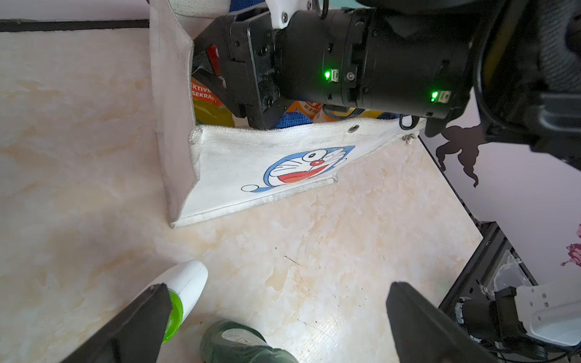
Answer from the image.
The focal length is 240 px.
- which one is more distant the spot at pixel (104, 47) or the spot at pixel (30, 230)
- The spot at pixel (104, 47)
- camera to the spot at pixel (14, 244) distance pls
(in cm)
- 25.4 cm
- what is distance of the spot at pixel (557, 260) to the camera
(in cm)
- 65.8 cm
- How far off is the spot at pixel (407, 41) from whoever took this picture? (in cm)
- 12.7 cm
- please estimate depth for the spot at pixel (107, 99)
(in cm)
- 34.3 cm
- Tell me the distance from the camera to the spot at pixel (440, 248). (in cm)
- 58.1 cm
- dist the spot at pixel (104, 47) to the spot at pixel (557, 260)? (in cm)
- 109.5 cm
